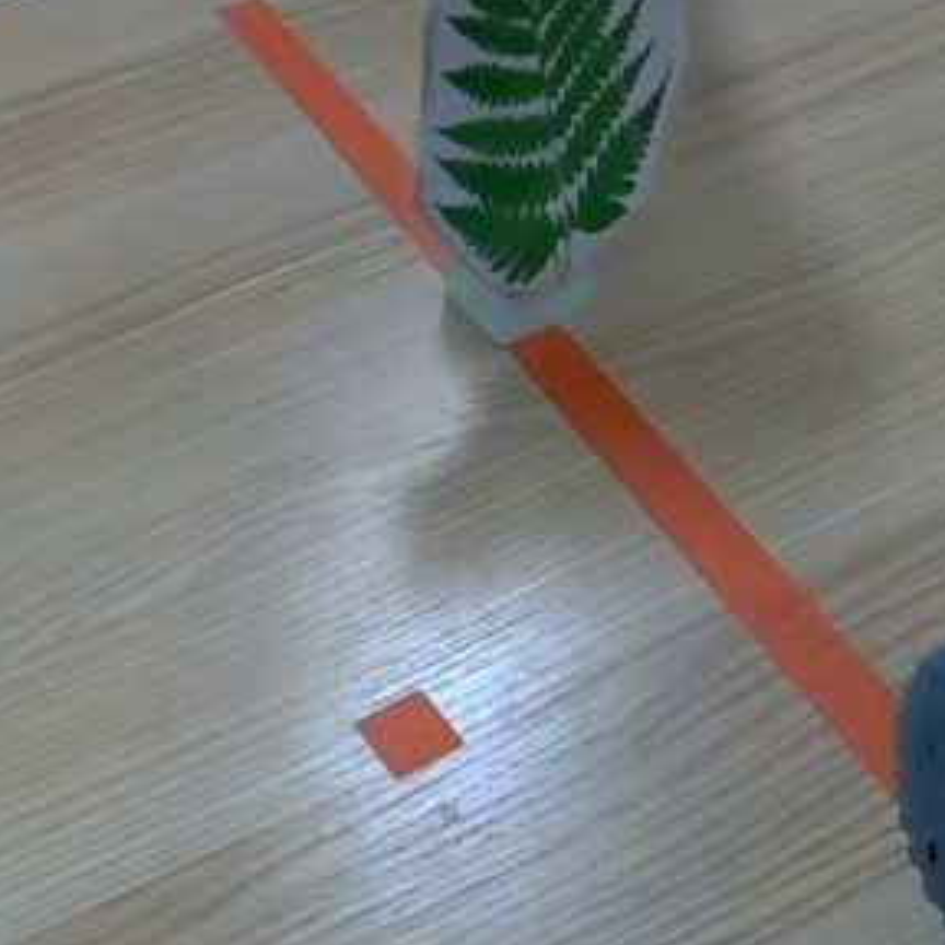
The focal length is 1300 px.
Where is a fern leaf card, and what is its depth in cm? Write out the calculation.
Location: (556, 41)
Opposite edges: (424, 76), (676, 94)
Span in the image = √((676 - 424)² + (94 - 76)²) = 253 px
Actual span ≈ 6.6 cm
Distance from the camera = focal length × actual span / span in the image = 1300 × 6.6 / 253 = 33.9 cm
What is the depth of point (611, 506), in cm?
34.8
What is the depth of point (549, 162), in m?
0.336
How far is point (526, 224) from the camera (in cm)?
34.8
